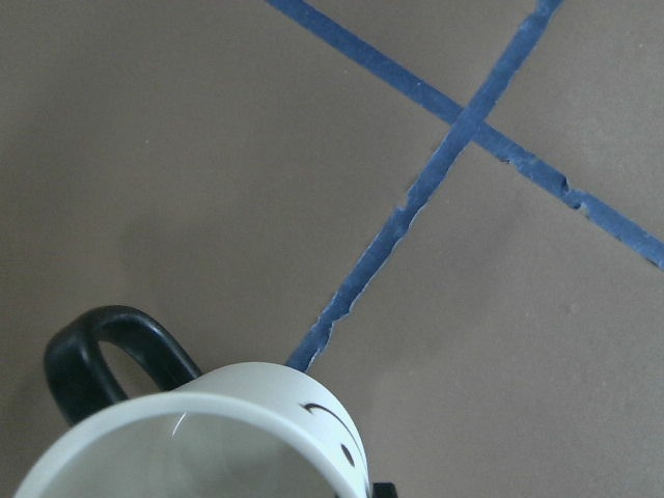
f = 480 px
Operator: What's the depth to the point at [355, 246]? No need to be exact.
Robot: 0.21 m
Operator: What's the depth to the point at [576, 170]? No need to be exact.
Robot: 0.21 m
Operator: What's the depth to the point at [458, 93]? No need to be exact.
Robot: 0.21 m
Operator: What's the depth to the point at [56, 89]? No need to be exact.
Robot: 0.21 m
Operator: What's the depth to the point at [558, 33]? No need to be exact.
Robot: 0.21 m
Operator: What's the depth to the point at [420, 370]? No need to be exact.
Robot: 0.20 m
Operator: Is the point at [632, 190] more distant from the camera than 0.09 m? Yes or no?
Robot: yes
